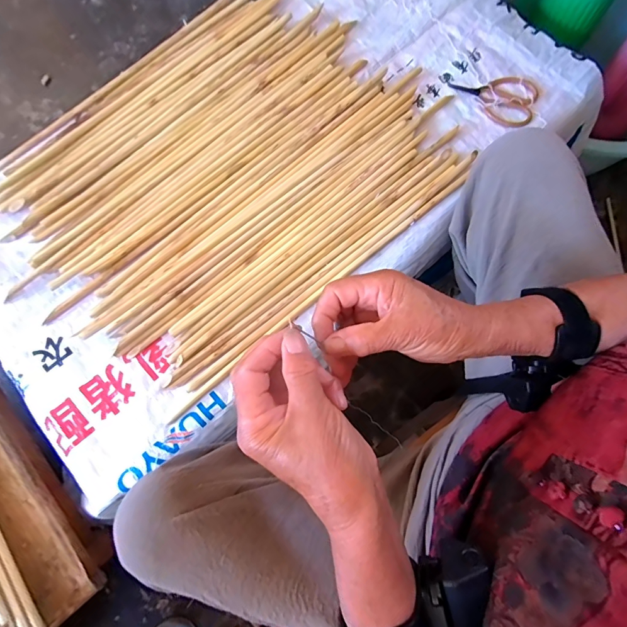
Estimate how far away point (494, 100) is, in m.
0.538
